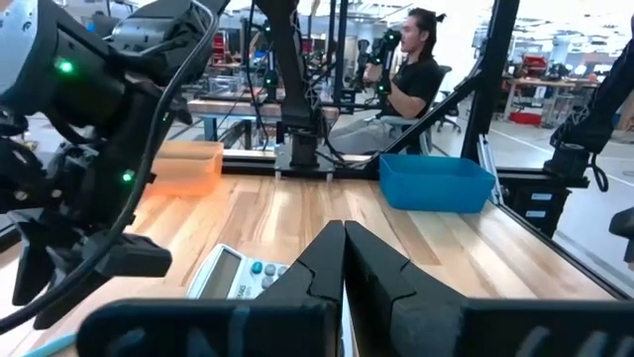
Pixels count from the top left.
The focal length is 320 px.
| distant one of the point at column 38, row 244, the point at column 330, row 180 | The point at column 330, row 180 |
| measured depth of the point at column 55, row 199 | 205 millimetres |
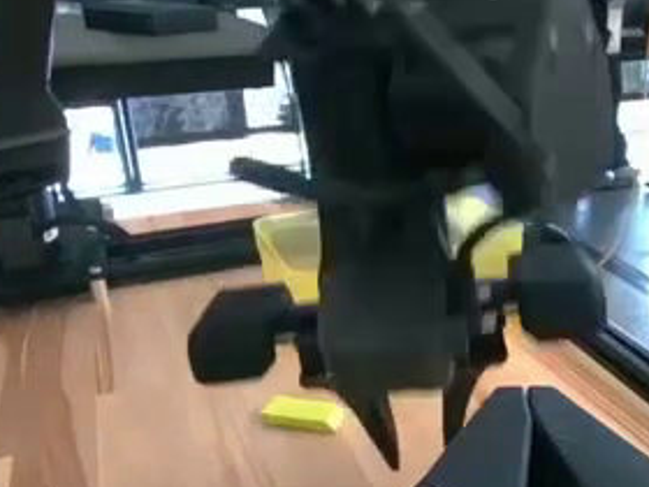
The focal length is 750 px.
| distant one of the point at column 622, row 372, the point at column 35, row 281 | The point at column 35, row 281 |
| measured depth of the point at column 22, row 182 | 627 millimetres |
